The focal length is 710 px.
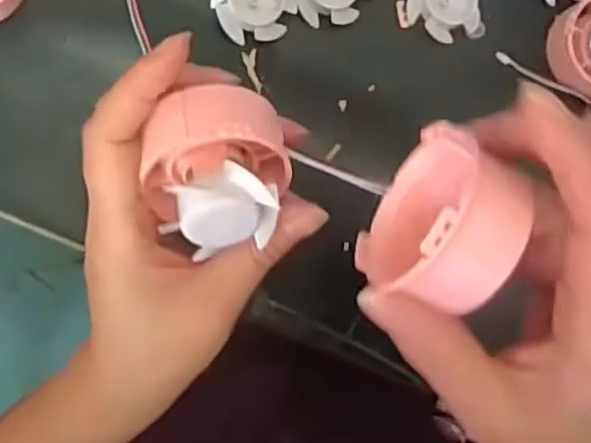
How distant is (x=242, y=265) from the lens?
26.1 cm

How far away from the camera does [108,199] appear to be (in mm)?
242

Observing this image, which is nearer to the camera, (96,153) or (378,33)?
(96,153)

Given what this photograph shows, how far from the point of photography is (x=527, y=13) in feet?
1.256

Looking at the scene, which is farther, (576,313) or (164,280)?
(164,280)

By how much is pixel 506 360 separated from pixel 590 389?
2.7cm

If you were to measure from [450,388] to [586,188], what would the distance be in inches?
3.01

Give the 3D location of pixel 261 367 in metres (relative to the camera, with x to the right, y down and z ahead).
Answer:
(-0.021, 0.087, 0.438)

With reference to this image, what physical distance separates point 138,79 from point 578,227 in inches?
5.49

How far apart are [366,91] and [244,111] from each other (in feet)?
0.440

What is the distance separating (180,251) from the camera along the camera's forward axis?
0.827 ft

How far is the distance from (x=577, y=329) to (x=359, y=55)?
19.7cm

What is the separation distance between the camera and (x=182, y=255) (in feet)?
0.832

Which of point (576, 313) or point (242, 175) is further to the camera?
point (242, 175)

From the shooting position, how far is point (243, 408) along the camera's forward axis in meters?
0.436

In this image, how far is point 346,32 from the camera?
36.1cm

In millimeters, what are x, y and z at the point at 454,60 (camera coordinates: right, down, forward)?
(83, -86, 375)

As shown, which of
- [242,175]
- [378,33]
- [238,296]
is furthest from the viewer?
[378,33]

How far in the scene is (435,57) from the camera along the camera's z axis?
374 millimetres

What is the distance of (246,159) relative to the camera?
0.844 ft

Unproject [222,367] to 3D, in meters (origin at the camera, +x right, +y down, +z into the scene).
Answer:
(-0.045, 0.087, 0.437)

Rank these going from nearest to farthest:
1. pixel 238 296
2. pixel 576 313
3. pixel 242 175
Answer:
pixel 576 313 < pixel 242 175 < pixel 238 296

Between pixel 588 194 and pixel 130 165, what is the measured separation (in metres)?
0.142
